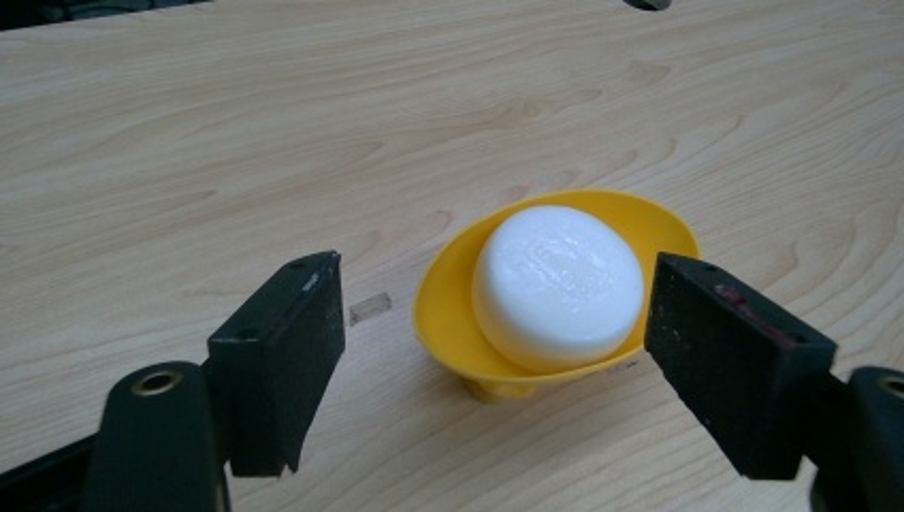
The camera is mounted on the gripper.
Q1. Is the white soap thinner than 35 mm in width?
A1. Nope

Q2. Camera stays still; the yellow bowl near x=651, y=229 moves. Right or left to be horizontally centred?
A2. Left

